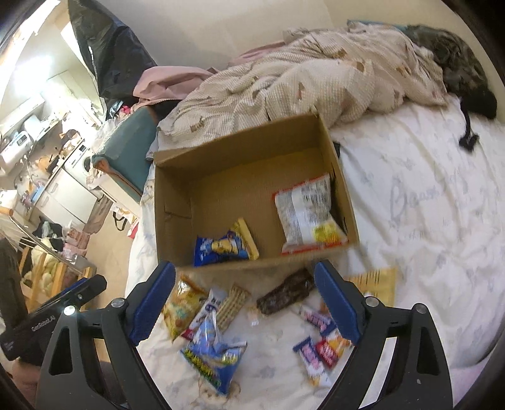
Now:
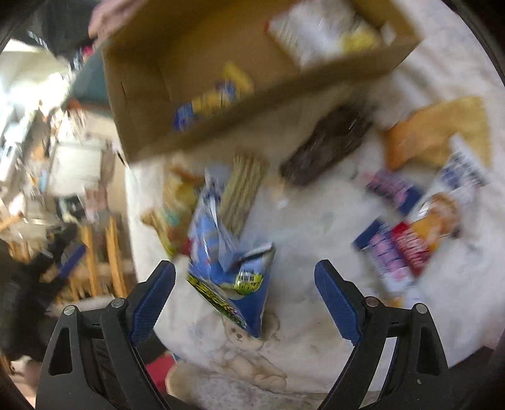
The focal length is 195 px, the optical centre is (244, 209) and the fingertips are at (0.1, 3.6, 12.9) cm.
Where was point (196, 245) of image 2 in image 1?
[199, 334]
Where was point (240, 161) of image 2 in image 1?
[234, 290]
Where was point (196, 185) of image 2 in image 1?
[202, 298]
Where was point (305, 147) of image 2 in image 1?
[274, 292]
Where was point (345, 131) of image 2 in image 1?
[298, 288]
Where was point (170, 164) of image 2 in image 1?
[184, 276]
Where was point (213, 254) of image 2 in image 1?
[210, 342]
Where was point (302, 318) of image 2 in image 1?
[256, 387]
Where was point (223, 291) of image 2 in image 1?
[214, 362]
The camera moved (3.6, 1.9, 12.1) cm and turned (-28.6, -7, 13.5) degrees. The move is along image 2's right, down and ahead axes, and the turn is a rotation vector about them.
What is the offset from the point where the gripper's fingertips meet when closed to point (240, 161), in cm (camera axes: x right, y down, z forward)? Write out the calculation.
Same point in image 1: (234, 290)
Lens distortion: too large to triangulate
Depth by eye ≈ 19.2 cm
Right of the camera ≈ -0.5 cm
Down from the camera ≈ -4.9 cm
Offset = (right, down, depth) − fingertips = (-0.5, -4.9, 19.2) − (0.1, 3.6, 12.9) = (-0.6, -8.5, 6.3) cm
Between the fingers? no
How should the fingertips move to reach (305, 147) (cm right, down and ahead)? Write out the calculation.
Same point in image 1: (274, 292)
Lens distortion: too large to triangulate
Depth by eye ≈ 15.5 cm
Right of the camera ≈ 5.2 cm
Down from the camera ≈ -5.3 cm
Offset = (right, down, depth) − fingertips = (5.2, -5.3, 15.5) − (0.1, 3.6, 12.9) = (5.1, -8.9, 2.6) cm
Between the fingers? no
